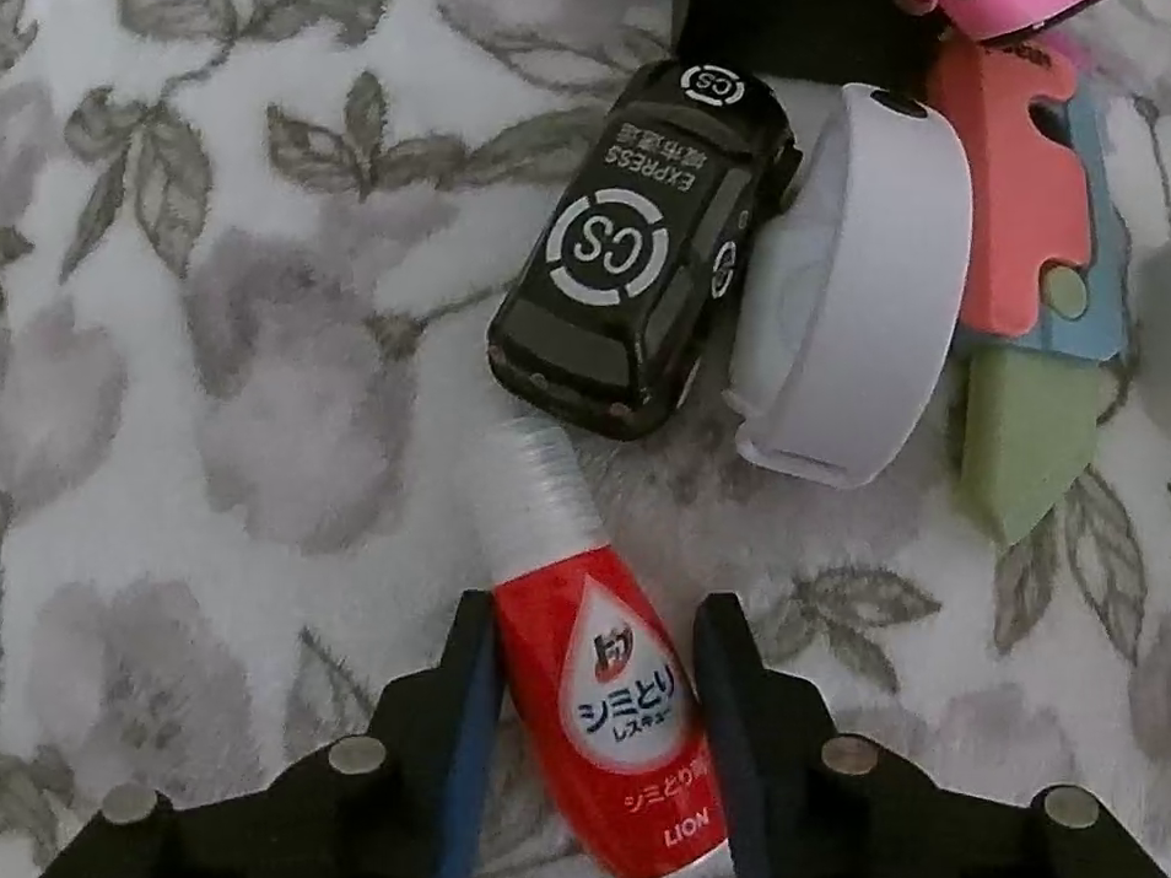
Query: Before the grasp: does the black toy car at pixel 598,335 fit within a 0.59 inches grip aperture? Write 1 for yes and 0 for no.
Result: 0
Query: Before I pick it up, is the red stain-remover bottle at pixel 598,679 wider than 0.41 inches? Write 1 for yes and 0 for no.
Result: 1
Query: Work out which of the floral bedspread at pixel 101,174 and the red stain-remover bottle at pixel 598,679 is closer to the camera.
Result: The red stain-remover bottle is the nearer one.
